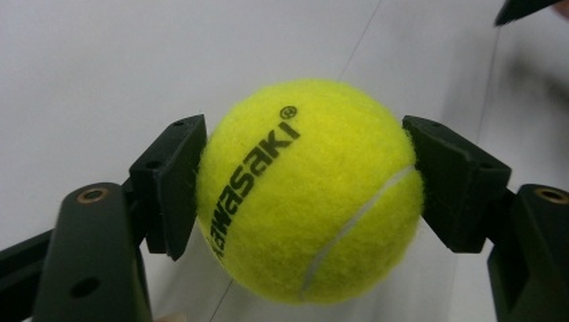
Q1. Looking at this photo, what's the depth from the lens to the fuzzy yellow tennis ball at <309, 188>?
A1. Maybe 68 millimeters.

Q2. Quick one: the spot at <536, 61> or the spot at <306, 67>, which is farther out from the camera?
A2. I think the spot at <536, 61>.

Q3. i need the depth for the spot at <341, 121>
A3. Approximately 75 millimeters.

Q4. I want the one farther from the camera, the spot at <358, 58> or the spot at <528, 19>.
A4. That's the spot at <528, 19>.

